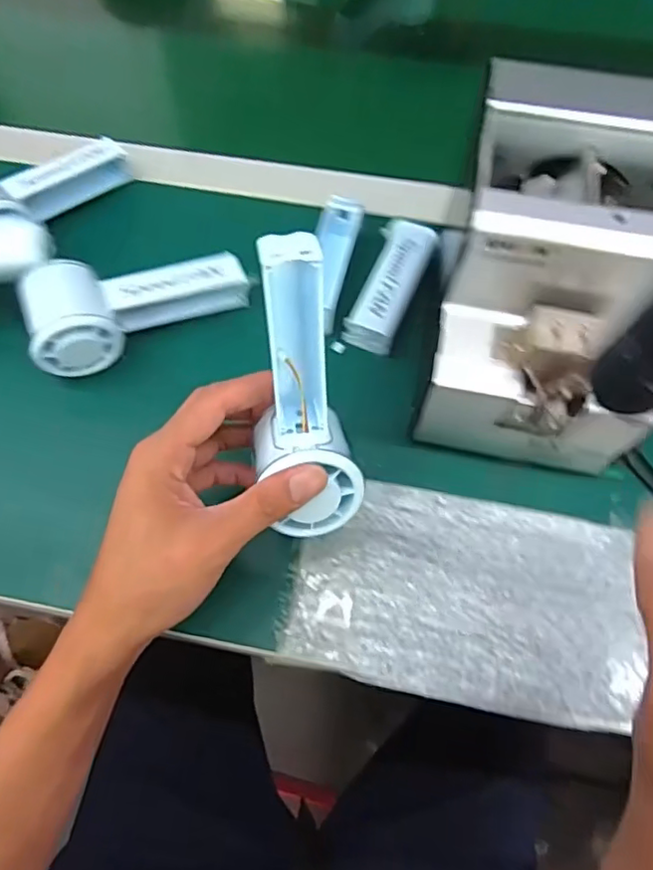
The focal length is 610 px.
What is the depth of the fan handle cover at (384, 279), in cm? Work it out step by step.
Endpoints: (417, 223), (361, 349)
Physical size: about 10.1 cm
Size in pixels = sqrt((417 - 361)^2 + (349 - 223)^2) = 138 px
Depth = focal length * physical size / size in pixels = 610 * 10.1 / 138 = 44.6 cm
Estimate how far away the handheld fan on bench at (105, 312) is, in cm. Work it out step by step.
Endpoints: (21, 313), (248, 303)
Physical size: about 15.8 cm
Size in pixels = sqrt((248 - 21)^2 + (313 - 303)^2) = 227 px
Depth = focal length * physical size / size in pixels = 610 * 15.8 / 227 = 42.5 cm
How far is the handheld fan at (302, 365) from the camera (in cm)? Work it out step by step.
Endpoints: (265, 234), (320, 536)
Physical size: about 15.6 cm
Size in pixels = sqrt((320 - 265)^2 + (536 - 234)^2) = 307 px
Depth = focal length * physical size / size in pixels = 610 * 15.6 / 307 = 31.0 cm
